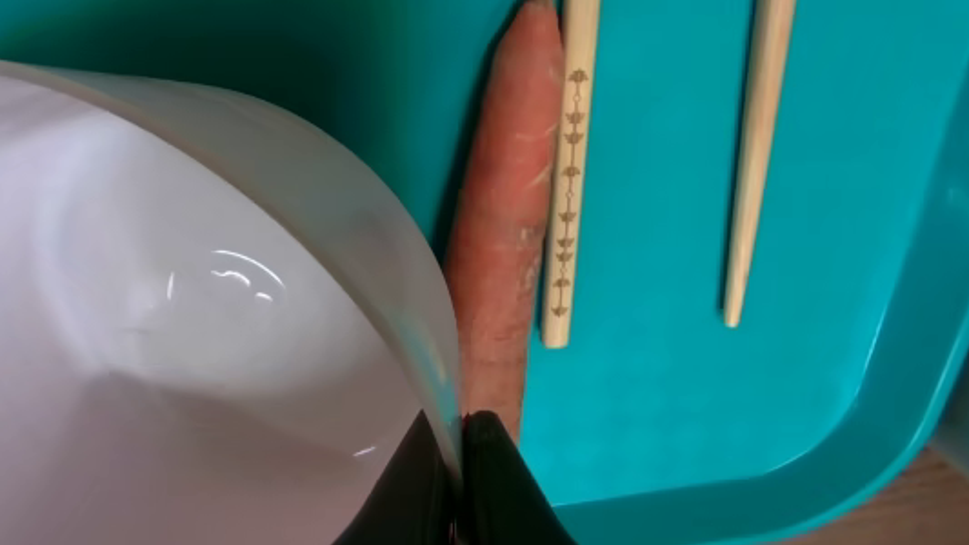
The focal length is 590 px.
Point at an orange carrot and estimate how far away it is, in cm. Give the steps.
Pixel: (500, 244)
Edges: (458, 208), (545, 219)
Apparent size = √((545 - 458)² + (219 - 208)²) = 88 px
True size ≈ 1.9 cm
Depth = focal length × true size / apparent size = 590 × 1.9 / 88 = 12.7 cm
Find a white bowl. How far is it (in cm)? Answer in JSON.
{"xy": [149, 298], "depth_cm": 13.2}
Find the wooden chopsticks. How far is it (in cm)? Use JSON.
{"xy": [569, 135], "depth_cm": 13.1}
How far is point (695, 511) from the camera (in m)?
0.195
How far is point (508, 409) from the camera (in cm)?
14.1
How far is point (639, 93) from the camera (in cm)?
13.6
